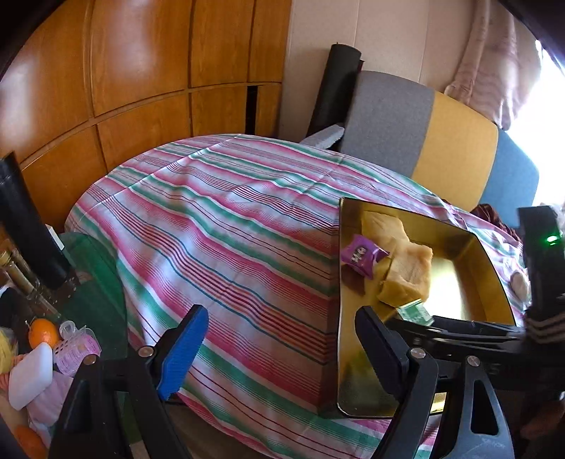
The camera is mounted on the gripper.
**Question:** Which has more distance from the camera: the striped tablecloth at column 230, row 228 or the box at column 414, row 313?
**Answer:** Probably the striped tablecloth.

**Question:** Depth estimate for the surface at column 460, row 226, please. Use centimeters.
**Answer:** Maybe 35.6 cm.

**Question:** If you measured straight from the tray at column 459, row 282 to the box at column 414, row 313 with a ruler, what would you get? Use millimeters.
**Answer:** Estimated: 206 mm.

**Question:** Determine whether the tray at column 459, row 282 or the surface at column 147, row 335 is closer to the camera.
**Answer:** The surface at column 147, row 335.

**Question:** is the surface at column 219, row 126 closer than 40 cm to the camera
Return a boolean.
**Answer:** False

